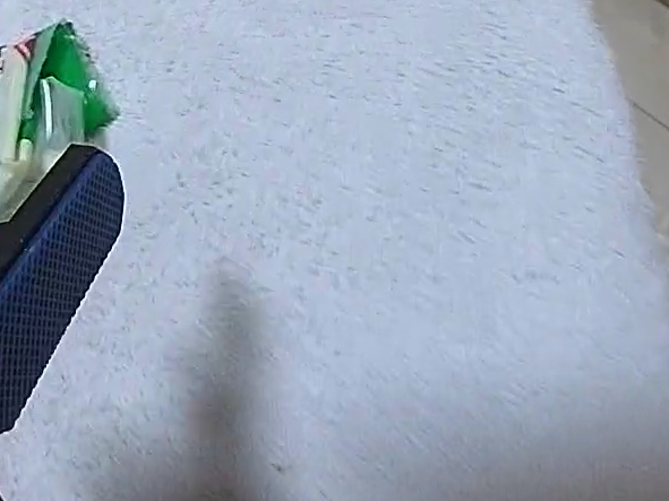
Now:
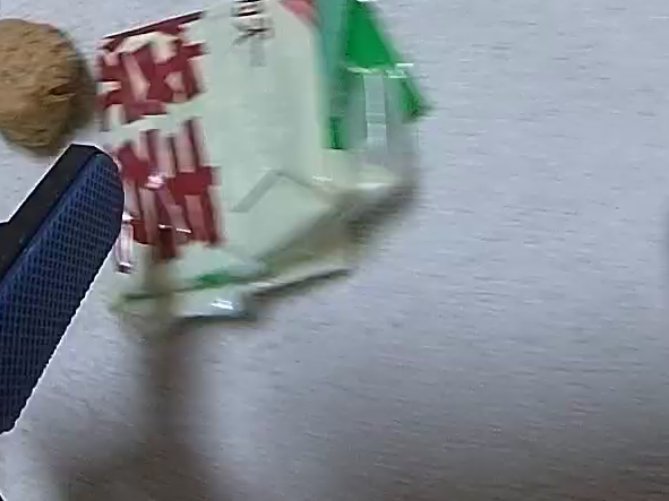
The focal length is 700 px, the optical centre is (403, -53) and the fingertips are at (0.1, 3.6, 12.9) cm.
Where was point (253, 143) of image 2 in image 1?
out of view
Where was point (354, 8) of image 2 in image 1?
[57, 43]
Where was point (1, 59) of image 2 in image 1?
out of view
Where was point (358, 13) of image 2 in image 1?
[58, 46]
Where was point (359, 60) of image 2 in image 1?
[57, 79]
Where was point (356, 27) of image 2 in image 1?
[53, 56]
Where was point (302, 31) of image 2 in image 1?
[21, 63]
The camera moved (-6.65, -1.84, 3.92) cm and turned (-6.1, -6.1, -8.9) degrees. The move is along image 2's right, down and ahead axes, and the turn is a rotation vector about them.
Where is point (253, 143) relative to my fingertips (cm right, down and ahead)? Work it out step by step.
Same point in image 1: out of view, so can't triangulate
Depth ≈ 12.5 cm
Right of the camera ≈ -2.8 cm
Down from the camera ≈ 3.7 cm
Offset = (right, down, depth) − fingertips = (-2.8, 3.7, 12.5) − (0.1, 3.6, 12.9) = (-2.9, 0.1, -0.4) cm
Between the fingers? maybe
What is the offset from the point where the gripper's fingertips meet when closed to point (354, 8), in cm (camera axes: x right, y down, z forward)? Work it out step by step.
Same point in image 1: (57, 43)
Lens distortion: too large to triangulate
Depth ≈ 14.7 cm
Right of the camera = (x − centre x) × depth ÷ focal length = (354 − 403) × 14.7 ÷ 700 = -1.0 cm
Down from the camera = (y − centre y) × depth ÷ focal length = (8 − (-53)) × 14.7 ÷ 700 = 1.3 cm
Offset = (right, down, depth) − fingertips = (-1.0, 1.3, 14.7) − (0.1, 3.6, 12.9) = (-1.1, -2.3, 1.8) cm
Between the fingers? no
